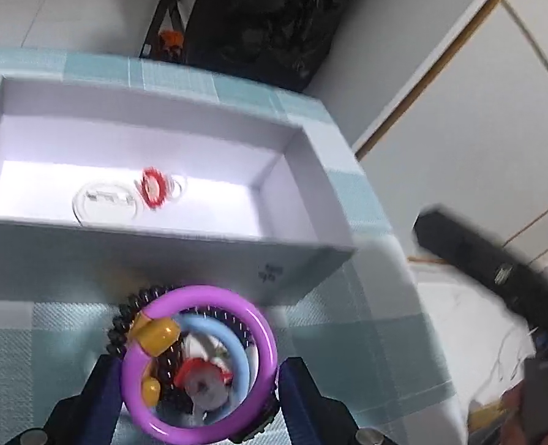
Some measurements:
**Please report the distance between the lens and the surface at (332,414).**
84 millimeters

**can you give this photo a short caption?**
gripper holding bangles by an open box

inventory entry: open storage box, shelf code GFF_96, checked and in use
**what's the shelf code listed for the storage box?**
GFF_96

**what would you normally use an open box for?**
storing or sorting small items

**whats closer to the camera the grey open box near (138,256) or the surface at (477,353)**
the grey open box near (138,256)

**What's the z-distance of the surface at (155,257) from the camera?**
145 millimeters

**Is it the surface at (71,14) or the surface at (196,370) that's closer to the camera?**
the surface at (196,370)

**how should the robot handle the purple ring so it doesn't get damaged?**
grip it gently, don't squeeze hard

